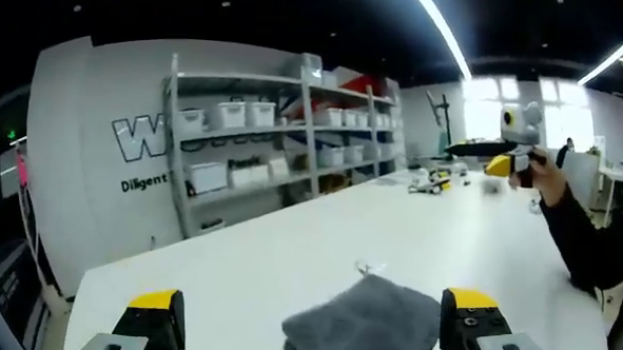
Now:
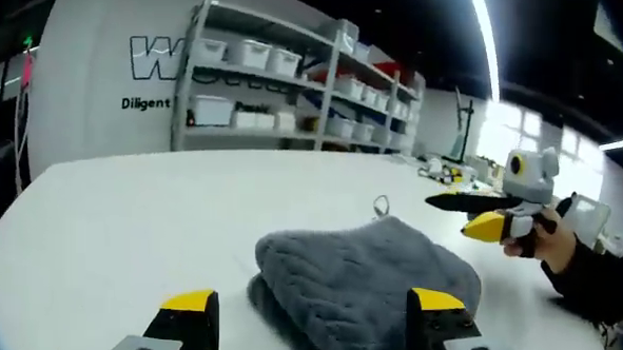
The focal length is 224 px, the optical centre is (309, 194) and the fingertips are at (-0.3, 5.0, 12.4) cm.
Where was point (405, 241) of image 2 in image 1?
[375, 294]
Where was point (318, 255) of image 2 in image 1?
[317, 323]
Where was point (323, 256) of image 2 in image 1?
[320, 323]
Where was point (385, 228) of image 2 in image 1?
[364, 286]
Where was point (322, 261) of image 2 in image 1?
[319, 326]
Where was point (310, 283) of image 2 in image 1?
[314, 341]
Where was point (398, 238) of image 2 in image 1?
[371, 292]
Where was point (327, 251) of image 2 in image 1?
[322, 318]
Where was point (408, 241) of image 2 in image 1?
[378, 294]
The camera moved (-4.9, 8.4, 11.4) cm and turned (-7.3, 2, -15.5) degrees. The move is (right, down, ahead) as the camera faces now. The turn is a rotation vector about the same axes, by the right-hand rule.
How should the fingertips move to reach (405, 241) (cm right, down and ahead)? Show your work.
Match in image 1: (375, 294)
Lens distortion: noticeable, but triangulation still works here
With the camera's turn undone = (375, 294) rotated by (7.3, -2, 15.5) degrees = (340, 273)
Shift in x = 340 - 405 = -65 px
Pixels from centre = 340 - 309 = 31 px
Depth = (focal length · move right - pixels from centre · move ahead) / shift = (224 · (-4.9) - 31 · 11.4) / (-65) = (-1097.6 - 353.4) / (-65) = -1451 / (-65) = 22.3 cm
Right of the camera ≈ 10.3 cm
Down from the camera ≈ 5.1 cm
From the fingertips = (right, down, depth) - fingertips = (10.3, 5.1, 22.3) - (-0.3, 5.0, 12.4) = (10.6, 0.1, 9.9) cm
Between the fingers? no
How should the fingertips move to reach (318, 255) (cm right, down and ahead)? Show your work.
Match in image 1: (317, 323)
Lens distortion: too large to triangulate
Estimated depth ≈ 17.2 cm
Right of the camera = (x - centre x) · depth / focal length = (318 - 309) · 17.2 / 224 = 0.7 cm
Down from the camera = (y - centre y) · depth / focal length = (255 - 194) · 17.2 / 224 = 4.7 cm
From the fingertips = (right, down, depth) - fingertips = (0.7, 4.7, 17.2) - (-0.3, 5.0, 12.4) = (1.0, -0.3, 4.8) cm
Between the fingers? no
